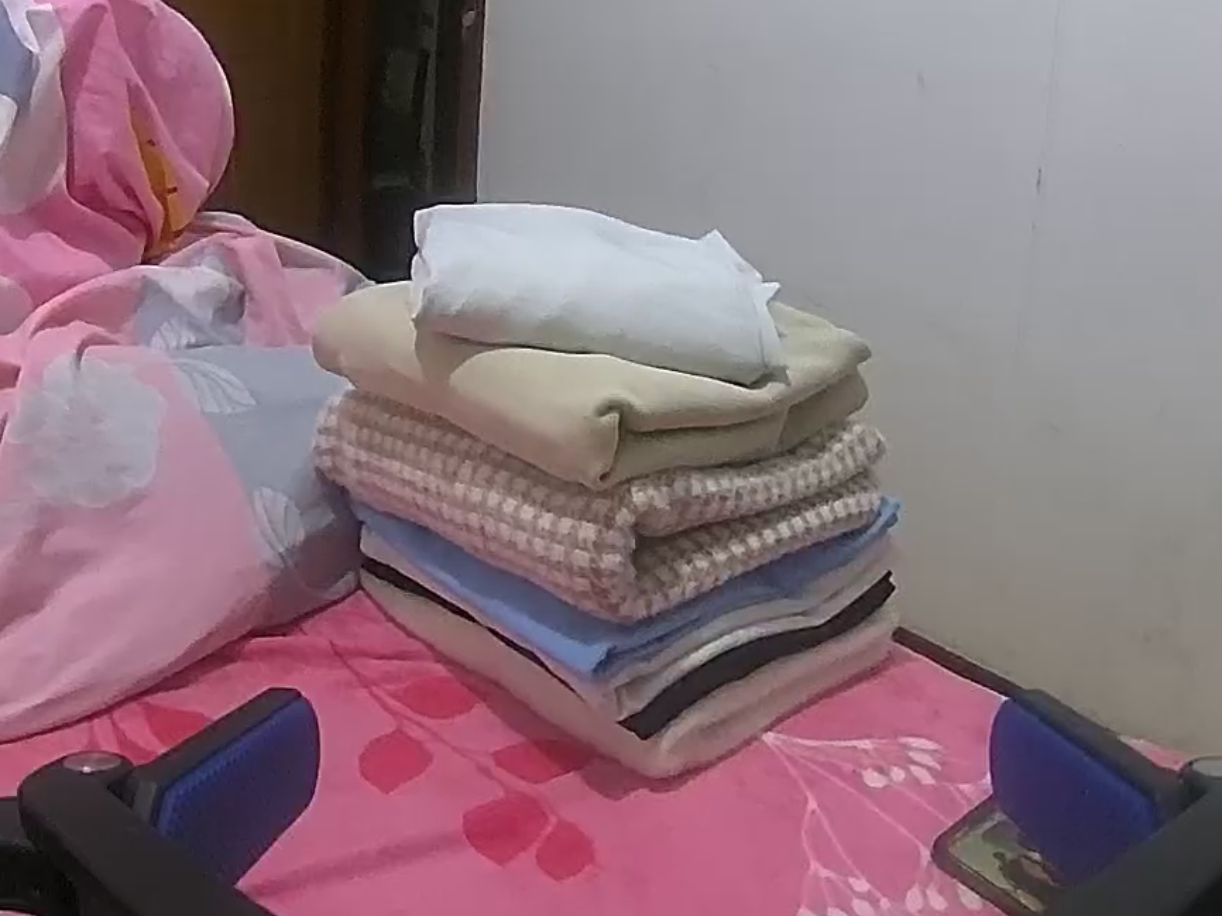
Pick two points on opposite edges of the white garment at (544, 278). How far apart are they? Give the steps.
Real size ~ 19.9 cm
Opposite edges: (416, 258), (770, 313)
Apparent size = sqrt((770 - 416)**2 + (313 - 258)**2) = 358 px
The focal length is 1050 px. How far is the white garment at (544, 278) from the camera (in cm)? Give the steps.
Depth = focal length * real size / apparent size = 1050 * 19.9 / 358 = 58.4 cm
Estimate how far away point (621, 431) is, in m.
0.492
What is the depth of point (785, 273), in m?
1.279
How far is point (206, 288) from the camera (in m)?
0.797
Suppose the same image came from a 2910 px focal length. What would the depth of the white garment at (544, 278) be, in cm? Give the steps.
Depth = focal length * real size / apparent size = 2910 * 19.9 / 358 = 161.8 cm
